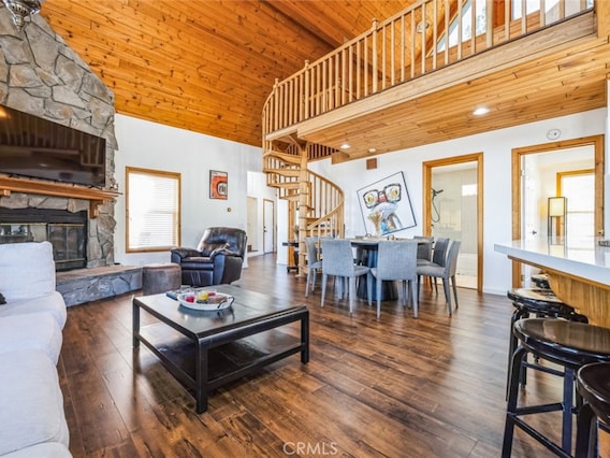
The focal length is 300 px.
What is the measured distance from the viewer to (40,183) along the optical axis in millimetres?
3664

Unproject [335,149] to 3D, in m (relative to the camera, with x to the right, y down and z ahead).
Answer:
(0.62, -1.61, 6.19)

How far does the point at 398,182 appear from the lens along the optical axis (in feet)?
18.0

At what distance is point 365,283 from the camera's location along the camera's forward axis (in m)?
4.05

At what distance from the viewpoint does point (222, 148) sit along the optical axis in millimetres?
6605

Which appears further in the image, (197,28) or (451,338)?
(197,28)

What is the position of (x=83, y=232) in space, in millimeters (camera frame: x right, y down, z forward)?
(-3248, 54, 4449)

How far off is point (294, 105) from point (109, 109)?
9.64ft

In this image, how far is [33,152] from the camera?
368 centimetres

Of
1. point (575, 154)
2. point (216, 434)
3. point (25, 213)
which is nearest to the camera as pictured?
point (216, 434)

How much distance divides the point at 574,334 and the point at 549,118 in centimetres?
403

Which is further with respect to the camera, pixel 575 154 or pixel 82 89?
pixel 575 154

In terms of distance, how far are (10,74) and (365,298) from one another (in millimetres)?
5186

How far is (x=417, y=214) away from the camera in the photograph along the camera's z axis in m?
5.27

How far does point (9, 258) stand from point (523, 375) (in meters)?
3.49

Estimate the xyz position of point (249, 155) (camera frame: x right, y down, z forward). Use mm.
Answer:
(-1294, -1722, 7105)

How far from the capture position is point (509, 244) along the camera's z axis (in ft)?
5.29

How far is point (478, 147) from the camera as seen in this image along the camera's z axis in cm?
457

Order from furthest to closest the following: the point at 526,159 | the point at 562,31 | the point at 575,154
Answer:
the point at 575,154
the point at 526,159
the point at 562,31

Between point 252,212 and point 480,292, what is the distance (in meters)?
7.17

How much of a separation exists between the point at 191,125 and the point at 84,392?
5283 millimetres

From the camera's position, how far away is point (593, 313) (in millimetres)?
1204

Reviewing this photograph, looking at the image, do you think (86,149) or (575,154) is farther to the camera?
(575,154)
